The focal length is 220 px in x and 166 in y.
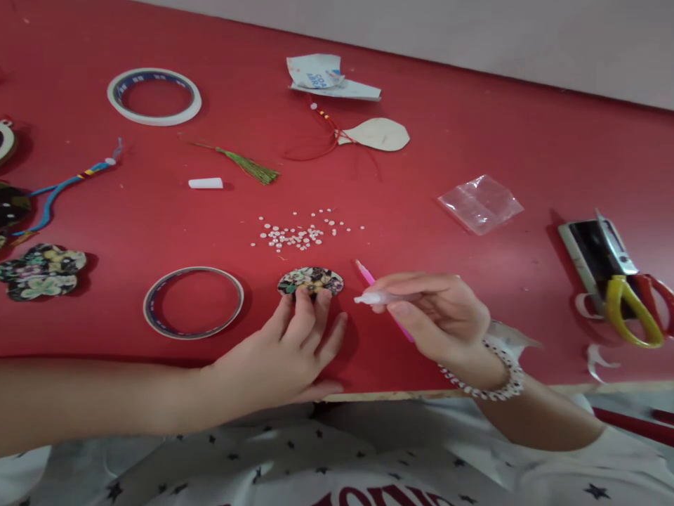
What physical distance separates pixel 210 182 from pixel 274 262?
129 mm

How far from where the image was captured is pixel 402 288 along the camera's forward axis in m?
0.16

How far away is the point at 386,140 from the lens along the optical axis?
0.30m

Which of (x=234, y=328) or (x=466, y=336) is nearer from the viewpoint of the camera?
(x=466, y=336)

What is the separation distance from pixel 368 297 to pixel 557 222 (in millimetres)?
370

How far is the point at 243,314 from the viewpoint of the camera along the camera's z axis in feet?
0.67

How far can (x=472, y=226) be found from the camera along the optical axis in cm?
31.3

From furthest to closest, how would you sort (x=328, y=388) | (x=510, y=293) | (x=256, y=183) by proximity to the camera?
(x=510, y=293) → (x=256, y=183) → (x=328, y=388)

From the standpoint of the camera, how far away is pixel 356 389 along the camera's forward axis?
22.7 cm

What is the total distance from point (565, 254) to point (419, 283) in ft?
1.03

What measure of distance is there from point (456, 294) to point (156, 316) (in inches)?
9.77

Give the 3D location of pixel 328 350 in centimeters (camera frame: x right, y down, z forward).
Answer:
(-0.8, 11.0, 18.9)

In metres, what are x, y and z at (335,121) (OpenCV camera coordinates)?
(-0.003, -0.218, 0.280)

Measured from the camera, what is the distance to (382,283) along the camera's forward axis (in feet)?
0.58

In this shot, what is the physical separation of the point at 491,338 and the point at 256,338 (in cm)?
26.0

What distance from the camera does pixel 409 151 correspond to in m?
0.31

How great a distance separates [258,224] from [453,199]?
9.87 inches

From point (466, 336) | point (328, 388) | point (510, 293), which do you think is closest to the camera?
point (466, 336)

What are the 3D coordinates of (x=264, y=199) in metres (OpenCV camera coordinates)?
(-0.080, -0.077, 0.232)

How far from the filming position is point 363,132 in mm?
288

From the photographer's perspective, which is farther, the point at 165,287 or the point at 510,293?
the point at 510,293

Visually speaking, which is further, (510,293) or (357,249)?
(510,293)

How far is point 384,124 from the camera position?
11.88 inches
